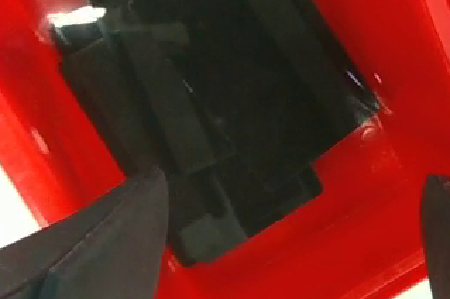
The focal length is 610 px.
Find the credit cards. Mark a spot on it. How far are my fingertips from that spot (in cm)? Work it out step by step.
Where the fingertips would meet: pixel (291, 182), depth: about 14.9 cm
Credit cards: pixel (212, 74), depth: about 21.3 cm
Forward = object depth - fingertip depth = 21.3 - 14.9 = 6.4 cm
Right of the fingertips: about -2.9 cm
Down from the fingertips: about -3.0 cm
Straight-line distance = sqrt(forward^2 + right^2 + down^2) = sqrt(6.4^2 + (-2.9)^2 + (-3.0)^2) = 7.6 cm
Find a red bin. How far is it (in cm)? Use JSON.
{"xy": [416, 95], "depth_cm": 19.9}
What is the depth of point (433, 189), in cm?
13.5
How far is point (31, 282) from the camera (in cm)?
7.9
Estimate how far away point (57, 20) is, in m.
0.205
